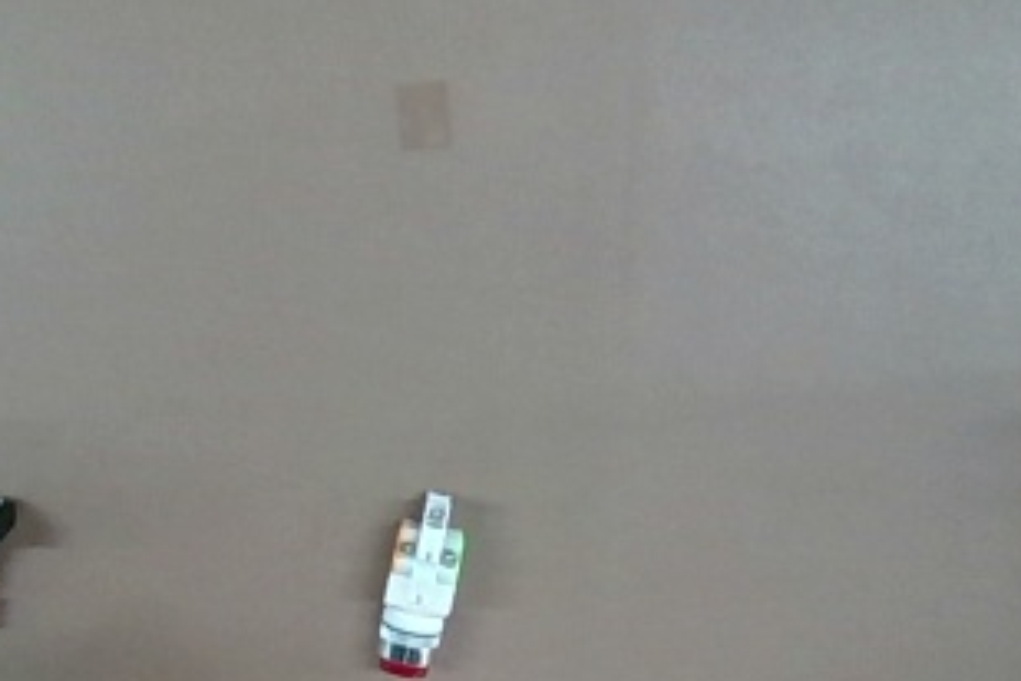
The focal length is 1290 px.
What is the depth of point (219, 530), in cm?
60.0
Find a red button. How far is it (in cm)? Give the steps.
Position in the image: (424, 590)
Edges: (399, 672), (443, 495)
Apparent size = √((443 - 399)² + (672 - 495)²) = 182 px
Actual size ≈ 8.2 cm
Distance = focal length · actual size / apparent size = 1290 · 8.2 / 182 = 58.1 cm
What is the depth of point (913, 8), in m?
0.571
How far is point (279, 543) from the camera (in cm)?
60.1
